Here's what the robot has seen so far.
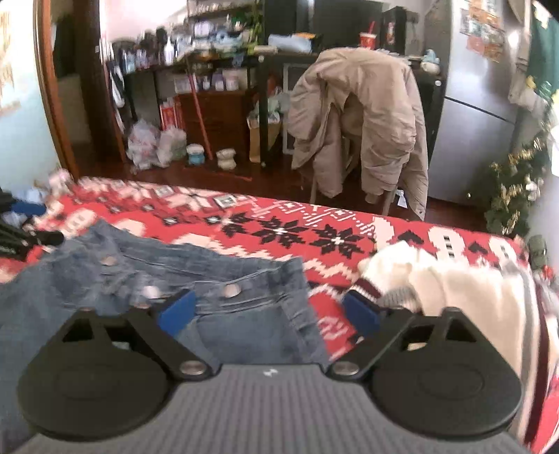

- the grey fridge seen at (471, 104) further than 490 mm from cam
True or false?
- True.
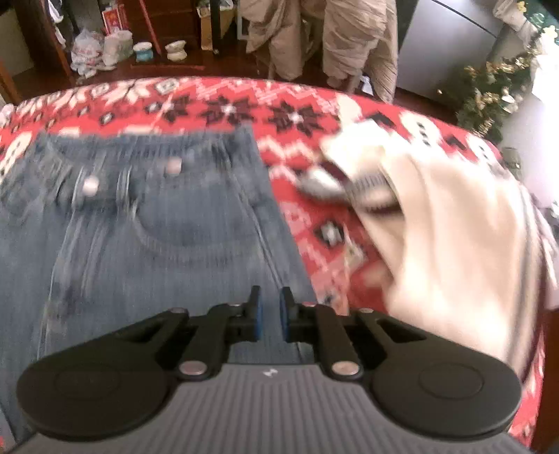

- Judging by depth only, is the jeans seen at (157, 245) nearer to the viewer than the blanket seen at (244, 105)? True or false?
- True.
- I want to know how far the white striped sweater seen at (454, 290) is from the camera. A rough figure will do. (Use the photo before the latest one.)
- It's about 187 mm away.
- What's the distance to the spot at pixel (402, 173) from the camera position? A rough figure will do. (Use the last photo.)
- 194 mm, roughly.
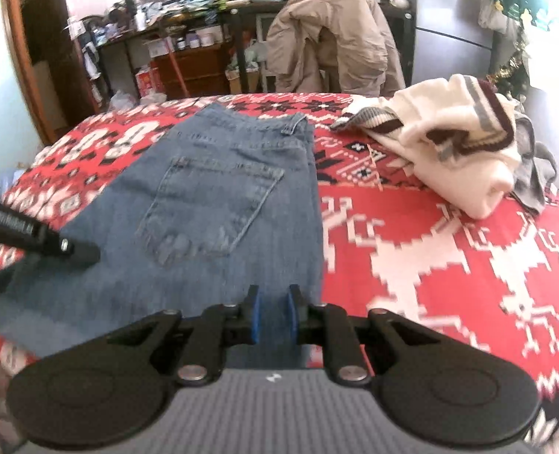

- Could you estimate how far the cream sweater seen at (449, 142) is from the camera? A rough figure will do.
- 199 mm.
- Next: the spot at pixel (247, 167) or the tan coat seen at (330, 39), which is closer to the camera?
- The spot at pixel (247, 167) is closest.
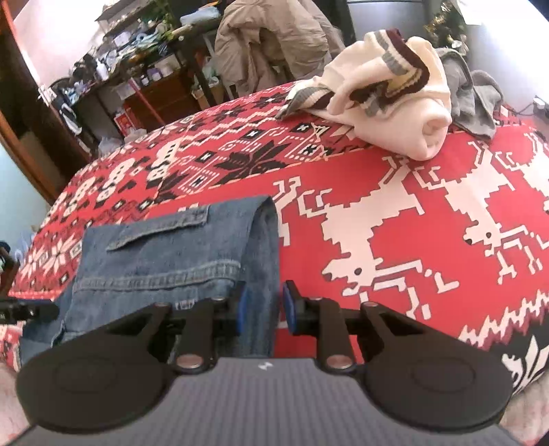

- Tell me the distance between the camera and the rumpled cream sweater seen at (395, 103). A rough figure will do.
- Roughly 183 mm from the viewpoint.
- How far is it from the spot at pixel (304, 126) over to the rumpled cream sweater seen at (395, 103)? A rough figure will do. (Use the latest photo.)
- Estimated: 152 mm.
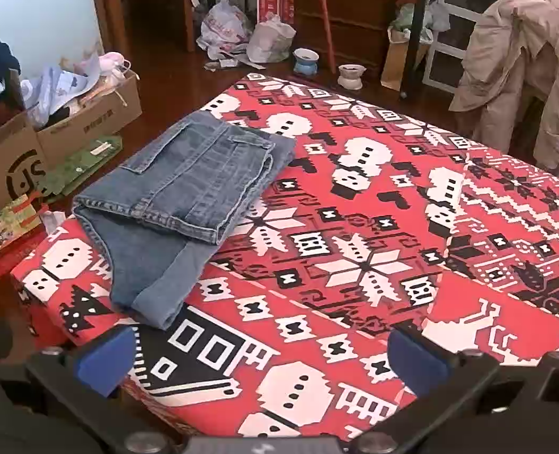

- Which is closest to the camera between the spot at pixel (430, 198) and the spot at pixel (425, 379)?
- It's the spot at pixel (425, 379).
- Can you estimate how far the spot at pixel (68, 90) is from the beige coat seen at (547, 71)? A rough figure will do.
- I'd say 1617 mm.
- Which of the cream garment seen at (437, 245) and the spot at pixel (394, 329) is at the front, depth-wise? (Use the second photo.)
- That would be the spot at pixel (394, 329).
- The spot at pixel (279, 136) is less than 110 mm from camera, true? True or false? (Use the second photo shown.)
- False.
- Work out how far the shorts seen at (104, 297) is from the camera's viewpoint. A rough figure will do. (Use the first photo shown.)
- Approximately 253 mm.
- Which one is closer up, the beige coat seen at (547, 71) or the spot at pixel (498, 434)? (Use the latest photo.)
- The spot at pixel (498, 434) is closer.
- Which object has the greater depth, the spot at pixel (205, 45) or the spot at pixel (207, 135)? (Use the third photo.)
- I'd go with the spot at pixel (205, 45).
